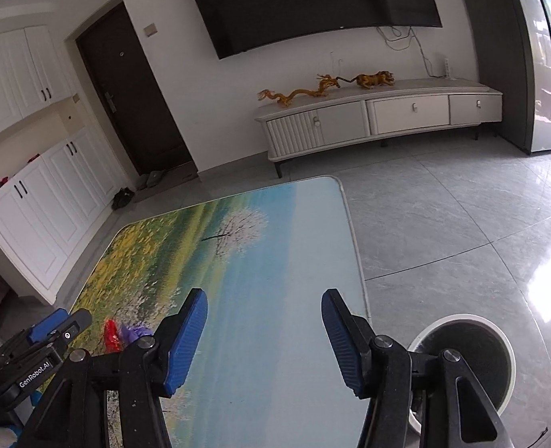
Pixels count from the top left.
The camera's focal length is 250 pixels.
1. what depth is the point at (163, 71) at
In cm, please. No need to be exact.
Depth: 133 cm.
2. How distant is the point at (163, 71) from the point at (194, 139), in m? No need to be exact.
My estimate is 0.57 m.
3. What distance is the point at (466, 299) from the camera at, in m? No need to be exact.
About 0.59 m from the camera.
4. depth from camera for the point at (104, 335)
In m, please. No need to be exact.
It's roughly 0.28 m from the lens.
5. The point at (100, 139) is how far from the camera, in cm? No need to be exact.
That's 198 cm.
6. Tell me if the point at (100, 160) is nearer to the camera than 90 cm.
No.
